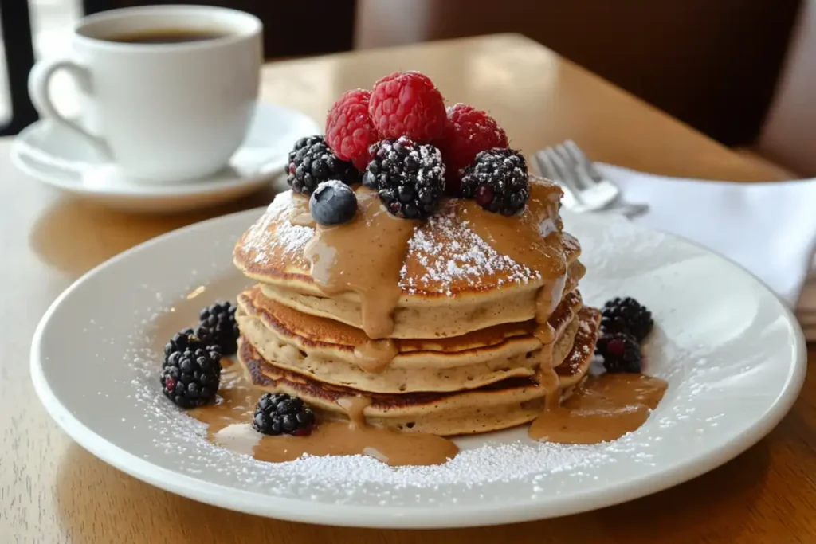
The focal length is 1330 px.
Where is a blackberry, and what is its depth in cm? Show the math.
Pixel: (406, 177)
Edge pixels: (375, 143), (436, 208)
Apparent span = sqrt((436 - 375)^2 + (208 - 143)^2) = 89 px
True span: about 2.7 cm
Depth = focal length * true span / apparent span = 1330 * 2.7 / 89 = 40.3 cm
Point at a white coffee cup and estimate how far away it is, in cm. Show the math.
Pixel: (161, 89)
Edge pixels: (30, 94), (259, 80)
Apparent span = sqrt((259 - 30)^2 + (94 - 80)^2) = 229 px
True span: about 10.2 cm
Depth = focal length * true span / apparent span = 1330 * 10.2 / 229 = 59.2 cm
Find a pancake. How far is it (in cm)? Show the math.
Pixel: (429, 404)
Edge pixels: (255, 384), (585, 372)
Apparent span = sqrt((585 - 255)^2 + (384 - 372)^2) = 330 px
True span: about 10.4 cm
Depth = focal length * true span / apparent span = 1330 * 10.4 / 330 = 41.9 cm
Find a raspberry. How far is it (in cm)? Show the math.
Pixel: (467, 141)
Edge pixels: (445, 188), (481, 111)
Apparent span = sqrt((481 - 445)^2 + (188 - 111)^2) = 85 px
True span: about 2.8 cm
Depth = focal length * true span / apparent span = 1330 * 2.8 / 85 = 43.8 cm
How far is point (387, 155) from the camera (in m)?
0.408
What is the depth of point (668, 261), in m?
0.499
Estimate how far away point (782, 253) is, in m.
0.500
